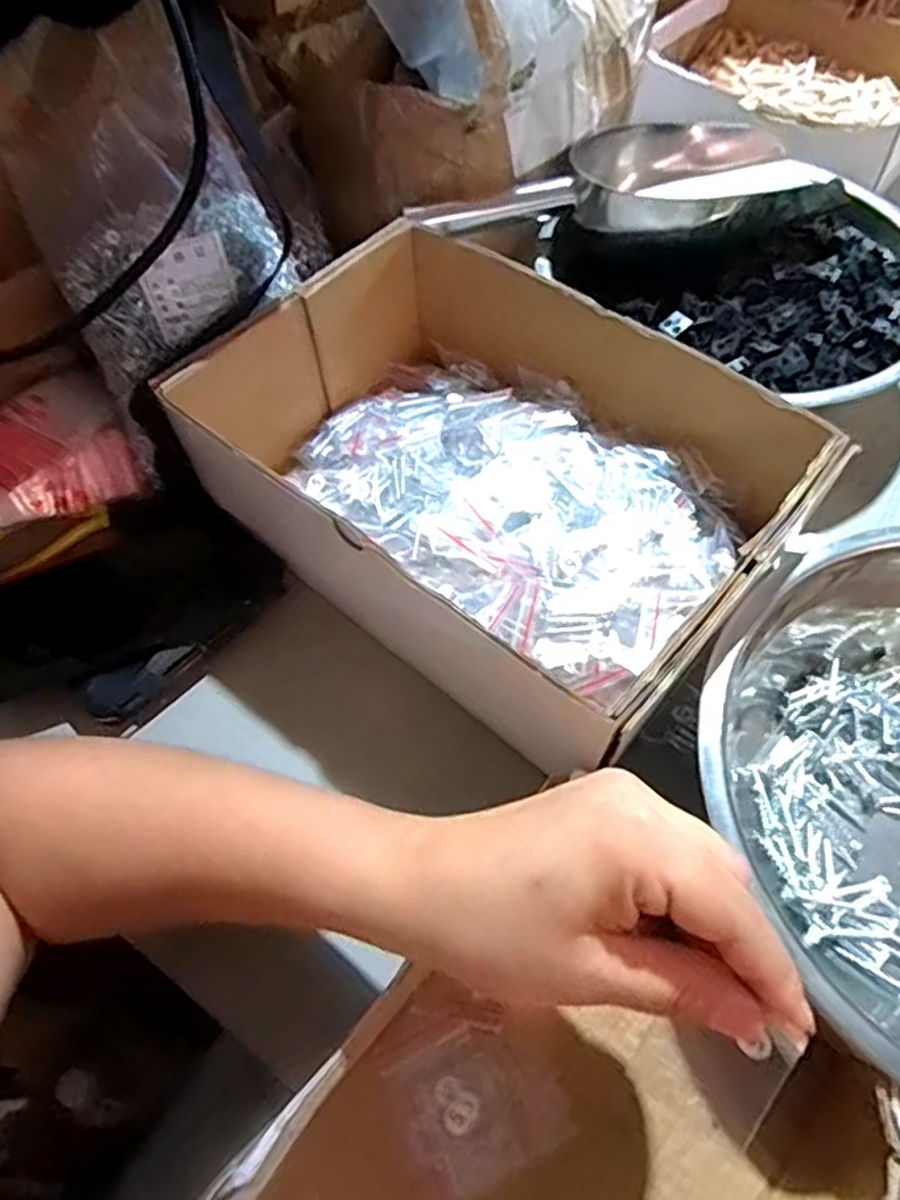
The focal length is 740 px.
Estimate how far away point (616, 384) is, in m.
0.357
